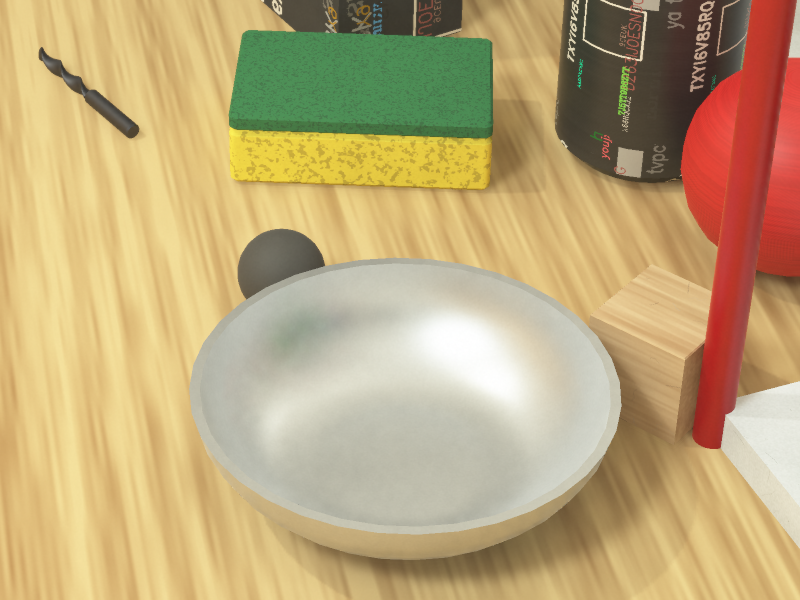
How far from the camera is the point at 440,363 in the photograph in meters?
0.669

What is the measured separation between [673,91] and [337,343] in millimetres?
153

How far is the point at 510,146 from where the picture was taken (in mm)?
780

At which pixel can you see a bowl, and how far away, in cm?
[405,406], 65.9 cm

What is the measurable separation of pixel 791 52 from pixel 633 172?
0.113 meters

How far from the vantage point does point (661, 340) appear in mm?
640

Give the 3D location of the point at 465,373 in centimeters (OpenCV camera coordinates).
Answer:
(2.0, 2.2, 66.6)

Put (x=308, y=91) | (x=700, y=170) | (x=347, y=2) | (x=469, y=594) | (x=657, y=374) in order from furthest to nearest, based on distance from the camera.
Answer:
(x=347, y=2)
(x=308, y=91)
(x=700, y=170)
(x=657, y=374)
(x=469, y=594)

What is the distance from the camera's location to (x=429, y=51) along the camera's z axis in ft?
2.547

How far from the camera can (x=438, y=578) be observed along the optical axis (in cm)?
60.7

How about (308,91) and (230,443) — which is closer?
(230,443)

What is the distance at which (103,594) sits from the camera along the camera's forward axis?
0.599 m

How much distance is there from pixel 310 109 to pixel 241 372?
13.1cm

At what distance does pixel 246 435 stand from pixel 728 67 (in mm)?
220

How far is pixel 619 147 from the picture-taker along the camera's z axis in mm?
751

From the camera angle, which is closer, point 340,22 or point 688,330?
point 688,330

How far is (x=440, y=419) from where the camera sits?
2.148ft

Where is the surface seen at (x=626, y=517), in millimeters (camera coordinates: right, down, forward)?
(65, 62, 629)
